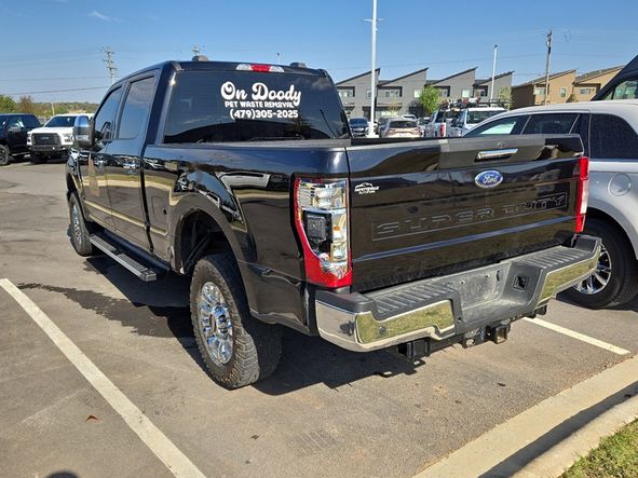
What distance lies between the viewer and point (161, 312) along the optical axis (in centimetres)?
486

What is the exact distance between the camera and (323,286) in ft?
7.88

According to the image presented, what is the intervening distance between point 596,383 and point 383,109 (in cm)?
7690

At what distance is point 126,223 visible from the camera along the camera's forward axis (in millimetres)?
4824

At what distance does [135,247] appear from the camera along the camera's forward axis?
492 centimetres

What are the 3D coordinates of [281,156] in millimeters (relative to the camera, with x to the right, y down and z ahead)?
(-185, -404, 2508)

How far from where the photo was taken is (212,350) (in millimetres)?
3502

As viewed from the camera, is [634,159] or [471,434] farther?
[634,159]

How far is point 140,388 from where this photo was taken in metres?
3.49

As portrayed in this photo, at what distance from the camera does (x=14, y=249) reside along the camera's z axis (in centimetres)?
739

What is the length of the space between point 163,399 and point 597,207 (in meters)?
3.91

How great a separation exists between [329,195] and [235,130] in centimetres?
226

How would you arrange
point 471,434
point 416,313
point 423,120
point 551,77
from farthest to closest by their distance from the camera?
point 551,77 → point 423,120 → point 471,434 → point 416,313

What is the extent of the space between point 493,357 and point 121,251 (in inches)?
146

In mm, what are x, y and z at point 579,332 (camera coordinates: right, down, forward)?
(2227, 804, 4311)

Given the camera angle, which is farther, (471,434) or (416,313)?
(471,434)

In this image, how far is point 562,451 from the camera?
8.68 feet

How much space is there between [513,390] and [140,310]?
3403 millimetres

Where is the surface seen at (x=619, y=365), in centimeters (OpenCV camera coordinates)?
(222, 94, 373)

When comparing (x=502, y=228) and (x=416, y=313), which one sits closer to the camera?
(x=416, y=313)

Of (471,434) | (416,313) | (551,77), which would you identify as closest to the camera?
(416,313)

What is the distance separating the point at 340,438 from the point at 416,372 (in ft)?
3.13

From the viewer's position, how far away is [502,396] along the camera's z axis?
3321 mm
